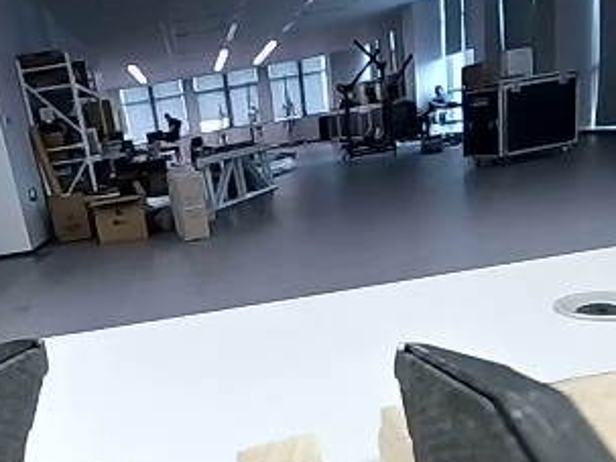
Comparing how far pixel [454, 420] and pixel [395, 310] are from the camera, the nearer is pixel [454, 420].
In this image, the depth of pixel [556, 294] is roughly 0.476 m.
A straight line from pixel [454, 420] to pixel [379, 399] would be 0.265 m long.
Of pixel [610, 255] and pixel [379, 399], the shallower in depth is pixel [379, 399].
